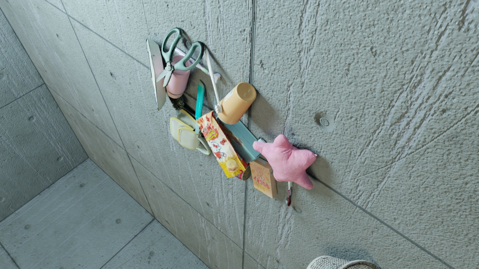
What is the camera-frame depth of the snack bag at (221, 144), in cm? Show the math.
Opposite edges: (203, 114), (239, 174)
True size across the view ≈ 21.3 cm
Apparent size = √((239 - 203)² + (174 - 114)²) = 70 px
Focal length ≈ 340 px
Distance = focal length × true size / apparent size = 340 × 21.3 / 70 = 103.5 cm
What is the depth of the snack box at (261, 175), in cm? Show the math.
Opposite edges: (259, 157), (270, 198)
True size across the view ≈ 14.0 cm
Apparent size = √((270 - 259)² + (198 - 157)²) = 42 px
Distance = focal length × true size / apparent size = 340 × 14.0 / 42 = 113.3 cm
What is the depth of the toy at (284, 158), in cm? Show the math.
Opposite edges: (253, 147), (311, 181)
True size across the view ≈ 18.2 cm
Apparent size = √((311 - 253)² + (181 - 147)²) = 67 px
Distance = focal length × true size / apparent size = 340 × 18.2 / 67 = 92.4 cm
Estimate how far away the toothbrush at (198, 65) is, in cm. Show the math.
Opposite edges: (176, 47), (220, 79)
True size across the view ≈ 15.8 cm
Apparent size = √((220 - 176)² + (79 - 47)²) = 54 px
Distance = focal length × true size / apparent size = 340 × 15.8 / 54 = 99.5 cm
